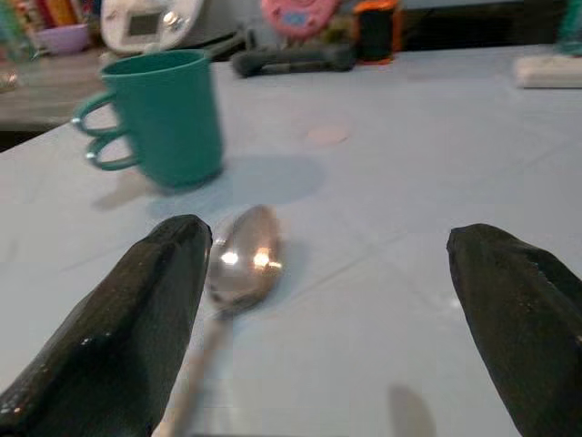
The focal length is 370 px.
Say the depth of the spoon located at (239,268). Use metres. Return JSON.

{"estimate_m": 0.20}

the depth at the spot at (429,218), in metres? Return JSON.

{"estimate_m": 0.23}

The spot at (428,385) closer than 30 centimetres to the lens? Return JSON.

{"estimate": true}

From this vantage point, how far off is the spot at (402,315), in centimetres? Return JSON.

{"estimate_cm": 17}

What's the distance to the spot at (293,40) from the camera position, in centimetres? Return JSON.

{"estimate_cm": 64}

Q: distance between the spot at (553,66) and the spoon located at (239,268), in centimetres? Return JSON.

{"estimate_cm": 45}

